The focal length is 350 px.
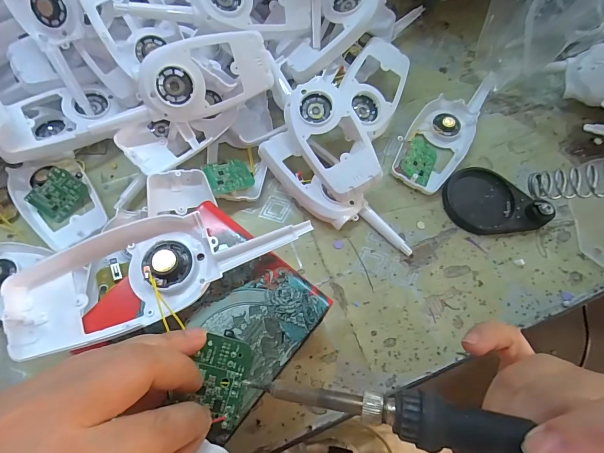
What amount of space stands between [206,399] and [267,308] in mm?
56

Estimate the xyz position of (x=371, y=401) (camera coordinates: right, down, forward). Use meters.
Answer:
(0.030, 0.075, 0.149)

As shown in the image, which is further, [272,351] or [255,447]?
[255,447]

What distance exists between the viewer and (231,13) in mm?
296

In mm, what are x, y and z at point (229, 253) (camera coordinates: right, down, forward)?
(-43, 16, 206)

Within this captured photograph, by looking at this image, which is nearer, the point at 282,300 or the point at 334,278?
the point at 282,300

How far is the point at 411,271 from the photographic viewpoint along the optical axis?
12.24 inches

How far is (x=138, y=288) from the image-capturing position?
0.202 meters

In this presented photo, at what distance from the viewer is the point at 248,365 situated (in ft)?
0.623

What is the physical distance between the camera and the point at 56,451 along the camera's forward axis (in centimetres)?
10.4

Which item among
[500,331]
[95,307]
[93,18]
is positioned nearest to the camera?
[500,331]

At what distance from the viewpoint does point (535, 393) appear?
0.150m

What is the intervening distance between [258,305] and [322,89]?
0.661 ft

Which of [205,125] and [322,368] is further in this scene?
[205,125]

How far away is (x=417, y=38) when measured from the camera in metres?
0.420

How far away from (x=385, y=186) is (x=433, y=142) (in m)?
0.074

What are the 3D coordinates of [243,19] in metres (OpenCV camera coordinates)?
(-0.051, -0.179, 0.300)

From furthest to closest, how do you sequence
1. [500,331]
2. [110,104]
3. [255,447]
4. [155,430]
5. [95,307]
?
1. [110,104]
2. [255,447]
3. [95,307]
4. [500,331]
5. [155,430]

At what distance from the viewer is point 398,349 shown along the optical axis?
11.25 inches

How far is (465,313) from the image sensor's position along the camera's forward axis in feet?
0.978

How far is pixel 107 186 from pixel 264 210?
0.495ft

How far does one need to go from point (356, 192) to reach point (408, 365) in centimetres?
14.9

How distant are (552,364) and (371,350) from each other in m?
0.136
